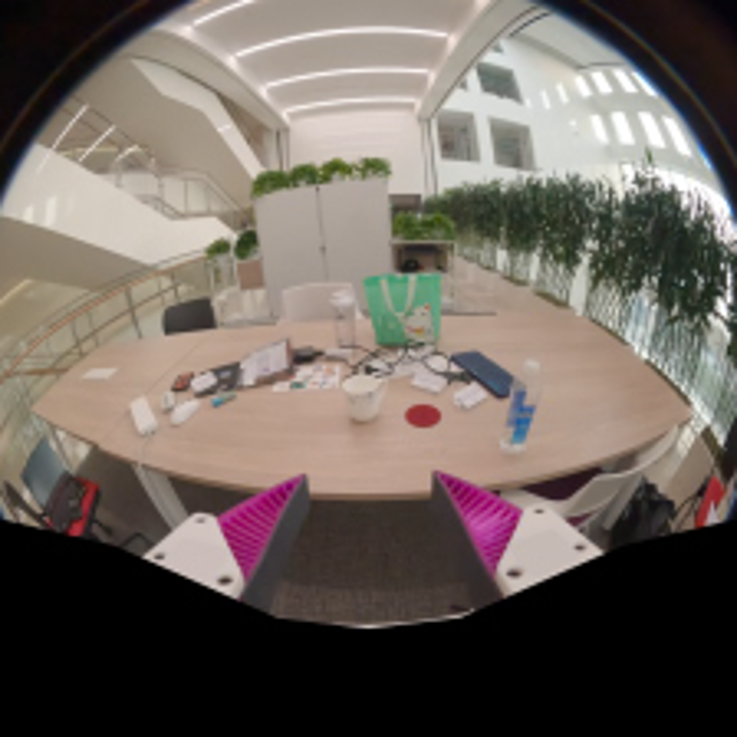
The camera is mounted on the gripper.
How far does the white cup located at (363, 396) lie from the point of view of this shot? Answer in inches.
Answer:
roughly 26.0in
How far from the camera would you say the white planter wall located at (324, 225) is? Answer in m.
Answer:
roughly 2.980m
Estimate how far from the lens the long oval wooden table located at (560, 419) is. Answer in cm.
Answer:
roughly 63.9cm
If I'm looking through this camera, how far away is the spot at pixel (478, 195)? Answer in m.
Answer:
roughly 3.826m
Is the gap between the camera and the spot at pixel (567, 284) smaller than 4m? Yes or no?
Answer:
yes
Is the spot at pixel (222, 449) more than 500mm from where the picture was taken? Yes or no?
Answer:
yes
